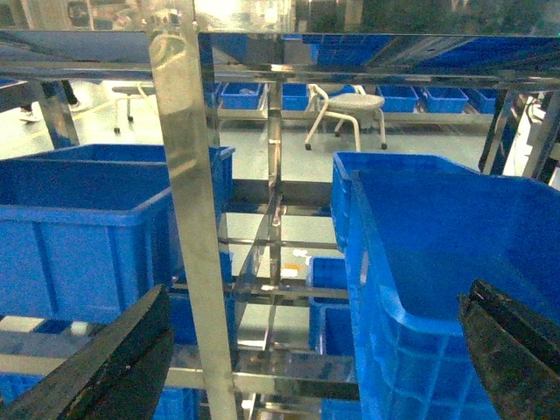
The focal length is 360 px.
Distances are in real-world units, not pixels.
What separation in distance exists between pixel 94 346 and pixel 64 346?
0.489 m

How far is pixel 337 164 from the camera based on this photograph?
897mm

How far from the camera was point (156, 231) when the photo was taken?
499 mm

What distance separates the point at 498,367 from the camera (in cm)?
8.8

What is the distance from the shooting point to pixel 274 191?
1.094 metres

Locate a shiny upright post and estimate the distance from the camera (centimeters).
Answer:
(189, 220), 32.9 centimeters

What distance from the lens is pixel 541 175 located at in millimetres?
971

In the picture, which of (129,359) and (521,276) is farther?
(521,276)

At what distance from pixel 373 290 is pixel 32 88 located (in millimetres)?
1124

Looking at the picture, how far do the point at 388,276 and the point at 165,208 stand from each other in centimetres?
34.5

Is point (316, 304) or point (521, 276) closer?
point (521, 276)

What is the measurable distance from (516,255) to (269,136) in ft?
2.249

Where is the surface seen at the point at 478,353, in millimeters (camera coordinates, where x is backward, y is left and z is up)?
(-92, -50, -36)

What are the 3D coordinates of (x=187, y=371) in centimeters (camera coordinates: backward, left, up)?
(-44.1, 12.5, -19.3)

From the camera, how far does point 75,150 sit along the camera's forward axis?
1026 millimetres

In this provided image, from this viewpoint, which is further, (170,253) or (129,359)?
(170,253)

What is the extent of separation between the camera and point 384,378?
0.306 metres

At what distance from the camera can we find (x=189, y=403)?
675 millimetres
